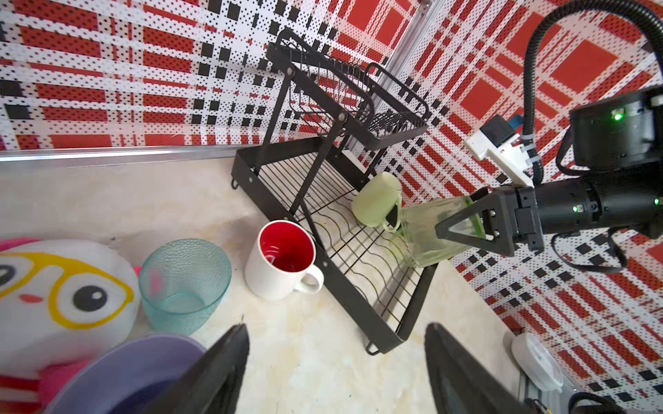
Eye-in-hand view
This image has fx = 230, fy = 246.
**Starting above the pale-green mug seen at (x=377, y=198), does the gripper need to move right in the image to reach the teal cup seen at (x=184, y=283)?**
no

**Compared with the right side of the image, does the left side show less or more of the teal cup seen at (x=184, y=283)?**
more

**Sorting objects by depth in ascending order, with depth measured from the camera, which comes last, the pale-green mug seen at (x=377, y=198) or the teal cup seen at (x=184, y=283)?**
the pale-green mug

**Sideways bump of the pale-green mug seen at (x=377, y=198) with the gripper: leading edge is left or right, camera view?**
right

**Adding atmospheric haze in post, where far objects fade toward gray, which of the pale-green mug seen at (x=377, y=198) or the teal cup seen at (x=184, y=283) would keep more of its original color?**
the teal cup

